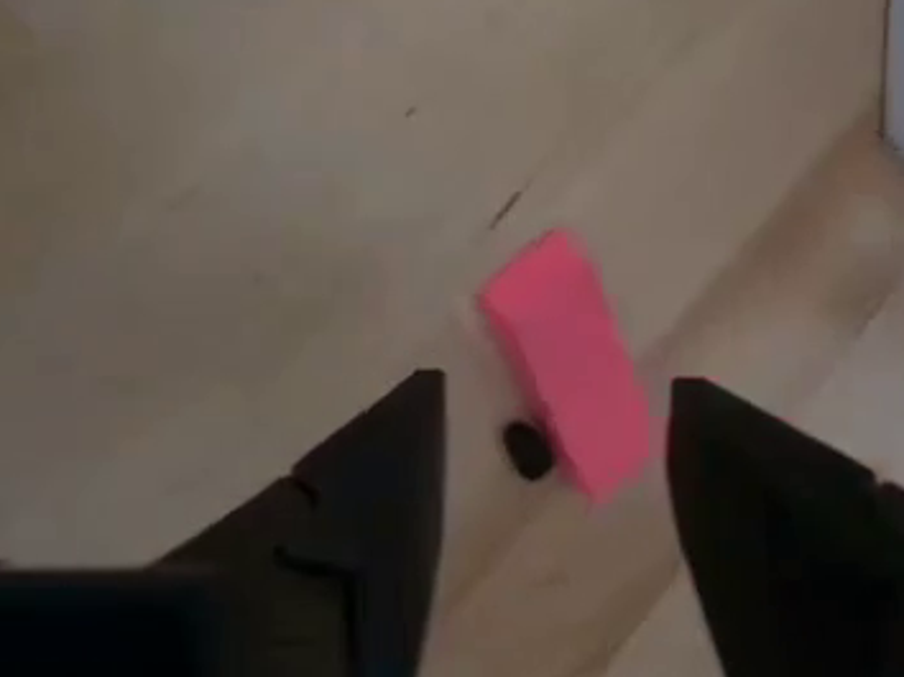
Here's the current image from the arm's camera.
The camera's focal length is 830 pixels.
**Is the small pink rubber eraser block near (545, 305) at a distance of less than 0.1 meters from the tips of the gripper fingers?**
yes

